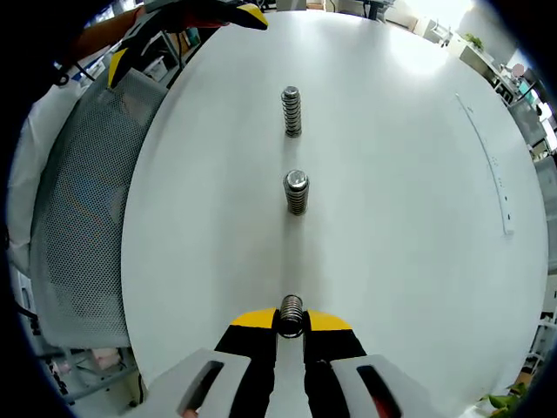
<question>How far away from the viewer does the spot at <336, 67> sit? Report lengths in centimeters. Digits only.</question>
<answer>19.9</answer>
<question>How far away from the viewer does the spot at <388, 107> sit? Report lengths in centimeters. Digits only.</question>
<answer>17.9</answer>
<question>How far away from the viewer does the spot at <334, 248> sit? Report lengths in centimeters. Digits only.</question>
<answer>15.2</answer>
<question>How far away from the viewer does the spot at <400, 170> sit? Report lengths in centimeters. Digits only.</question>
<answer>16.2</answer>
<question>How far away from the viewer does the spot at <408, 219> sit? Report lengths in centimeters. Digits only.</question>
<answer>15.2</answer>
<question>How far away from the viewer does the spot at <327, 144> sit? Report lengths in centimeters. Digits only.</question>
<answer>17.2</answer>
